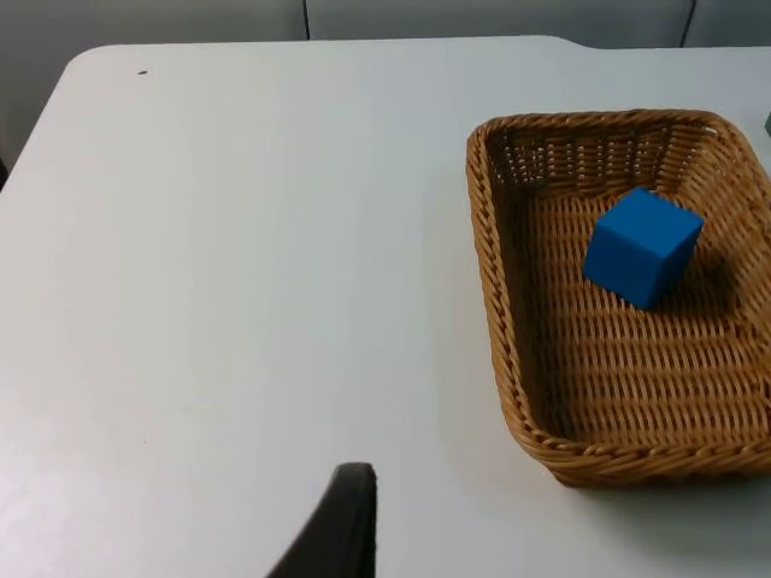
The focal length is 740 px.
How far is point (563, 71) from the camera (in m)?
0.725
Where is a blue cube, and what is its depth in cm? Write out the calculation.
Pixel: (643, 240)
Edges: (617, 293), (663, 199)
Span in pixels = √((663 − 617)² + (293 − 199)²) = 105 px
Physical span ≈ 6.9 cm
Distance from the camera = focal length × physical span / span in pixels = 740 × 6.9 / 105 = 48.6 cm
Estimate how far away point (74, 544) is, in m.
0.421
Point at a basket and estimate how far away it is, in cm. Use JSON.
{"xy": [622, 394], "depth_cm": 46.5}
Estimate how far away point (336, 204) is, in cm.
60.7
